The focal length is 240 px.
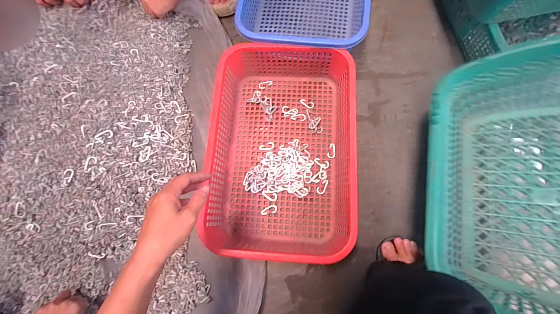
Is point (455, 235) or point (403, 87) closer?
point (455, 235)

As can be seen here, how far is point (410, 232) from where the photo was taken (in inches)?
21.07

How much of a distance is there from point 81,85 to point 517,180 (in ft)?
3.371

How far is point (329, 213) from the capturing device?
0.554 metres

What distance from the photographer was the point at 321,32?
0.652 meters

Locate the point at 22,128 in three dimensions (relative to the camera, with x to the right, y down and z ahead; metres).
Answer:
(-0.626, -0.070, 0.592)

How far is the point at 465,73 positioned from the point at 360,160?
266mm

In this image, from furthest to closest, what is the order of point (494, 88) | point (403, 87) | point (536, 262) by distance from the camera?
point (403, 87), point (494, 88), point (536, 262)

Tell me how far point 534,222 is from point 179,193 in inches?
24.56

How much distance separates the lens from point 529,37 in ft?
2.047

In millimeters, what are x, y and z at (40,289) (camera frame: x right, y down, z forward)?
(-540, 300, 548)

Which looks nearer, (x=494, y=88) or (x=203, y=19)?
(x=494, y=88)

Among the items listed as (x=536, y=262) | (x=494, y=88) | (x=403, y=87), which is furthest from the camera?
(x=403, y=87)

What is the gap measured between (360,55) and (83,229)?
2.556 feet

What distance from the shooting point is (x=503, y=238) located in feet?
1.531

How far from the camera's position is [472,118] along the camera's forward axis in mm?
555

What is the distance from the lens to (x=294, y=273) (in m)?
0.539

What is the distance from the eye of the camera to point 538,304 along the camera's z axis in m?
0.403

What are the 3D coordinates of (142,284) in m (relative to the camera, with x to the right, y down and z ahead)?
(-0.146, 0.136, 0.259)

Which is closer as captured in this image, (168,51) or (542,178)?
(542,178)

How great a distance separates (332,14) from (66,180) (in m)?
0.768

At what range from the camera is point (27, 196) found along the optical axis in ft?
1.760

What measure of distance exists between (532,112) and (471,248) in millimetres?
312
